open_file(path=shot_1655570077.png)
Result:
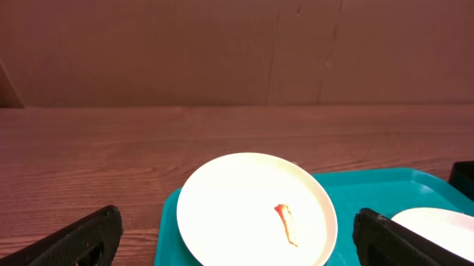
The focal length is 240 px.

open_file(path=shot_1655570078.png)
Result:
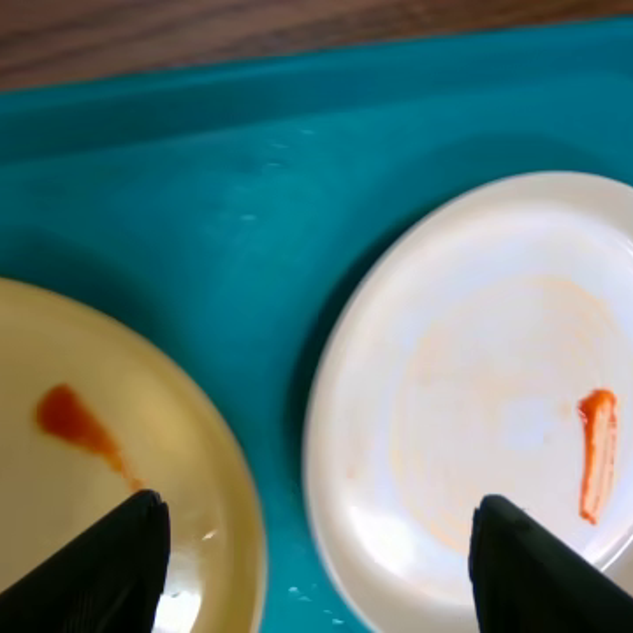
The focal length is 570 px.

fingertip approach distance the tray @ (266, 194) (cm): 12
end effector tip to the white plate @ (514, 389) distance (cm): 15
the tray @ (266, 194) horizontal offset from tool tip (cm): 2 left
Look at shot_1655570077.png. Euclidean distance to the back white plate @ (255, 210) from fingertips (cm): 22
